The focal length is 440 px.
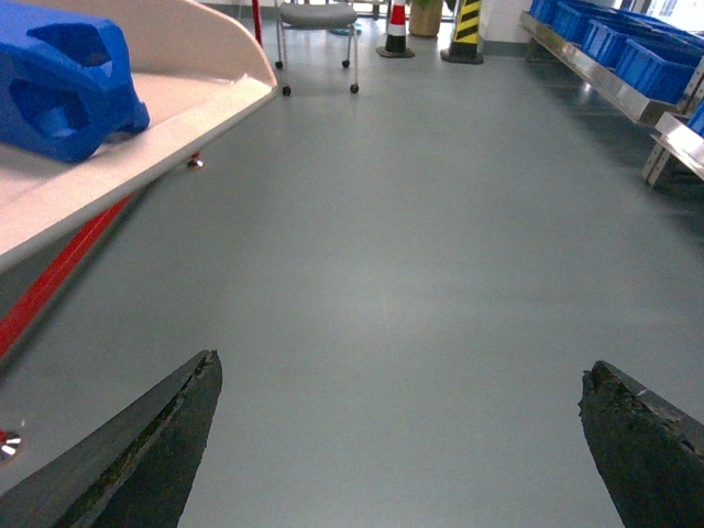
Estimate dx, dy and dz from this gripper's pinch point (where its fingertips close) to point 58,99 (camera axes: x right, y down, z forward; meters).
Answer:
(-0.125, -0.091, 0.069)

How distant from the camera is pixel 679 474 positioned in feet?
0.232

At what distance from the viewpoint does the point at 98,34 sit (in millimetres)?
167

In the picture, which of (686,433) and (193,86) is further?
(193,86)

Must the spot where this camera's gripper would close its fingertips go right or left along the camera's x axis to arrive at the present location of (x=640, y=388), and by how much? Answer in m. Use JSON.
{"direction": "right", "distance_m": 0.047}

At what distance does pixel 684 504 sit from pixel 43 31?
0.231 meters

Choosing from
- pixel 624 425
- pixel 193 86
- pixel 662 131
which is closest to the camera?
pixel 624 425

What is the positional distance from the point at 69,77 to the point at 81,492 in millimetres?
155

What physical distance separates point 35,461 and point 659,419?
1.297m

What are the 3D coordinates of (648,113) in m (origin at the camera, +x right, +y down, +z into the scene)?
(1.288, -0.712, 1.951)

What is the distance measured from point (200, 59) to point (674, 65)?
7.504 ft

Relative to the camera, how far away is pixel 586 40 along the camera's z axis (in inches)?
98.73

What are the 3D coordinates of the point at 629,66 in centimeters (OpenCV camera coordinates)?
(129.8, -99.4, 210.2)

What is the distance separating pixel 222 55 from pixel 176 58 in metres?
0.030

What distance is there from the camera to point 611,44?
225.3cm

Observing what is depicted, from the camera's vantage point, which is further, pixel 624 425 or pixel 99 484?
pixel 624 425

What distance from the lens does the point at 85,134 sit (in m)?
0.173

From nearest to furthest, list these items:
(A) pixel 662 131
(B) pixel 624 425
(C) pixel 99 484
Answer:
(C) pixel 99 484
(B) pixel 624 425
(A) pixel 662 131

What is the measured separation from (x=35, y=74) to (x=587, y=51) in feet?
9.716

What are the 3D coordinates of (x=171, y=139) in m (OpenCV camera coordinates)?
(-0.085, -0.061, 0.200)

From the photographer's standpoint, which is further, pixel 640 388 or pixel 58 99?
pixel 58 99

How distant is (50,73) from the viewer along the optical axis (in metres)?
0.157

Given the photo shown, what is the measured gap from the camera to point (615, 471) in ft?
0.278

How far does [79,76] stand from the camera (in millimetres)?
159

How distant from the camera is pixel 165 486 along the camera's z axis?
0.256 feet

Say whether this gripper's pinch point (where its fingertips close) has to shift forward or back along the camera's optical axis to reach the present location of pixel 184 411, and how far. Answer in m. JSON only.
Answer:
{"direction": "back", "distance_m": 0.020}

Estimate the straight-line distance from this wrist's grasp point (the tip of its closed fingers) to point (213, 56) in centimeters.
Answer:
23.2
